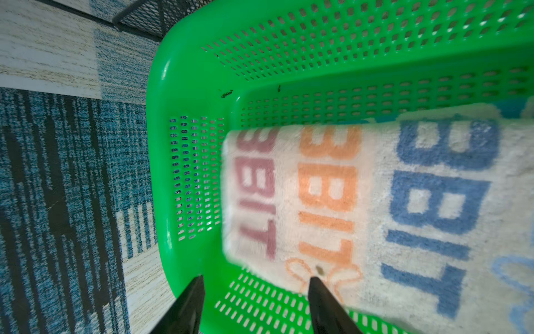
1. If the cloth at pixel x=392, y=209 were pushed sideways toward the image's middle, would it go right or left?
left
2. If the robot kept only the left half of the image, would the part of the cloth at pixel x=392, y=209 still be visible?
no
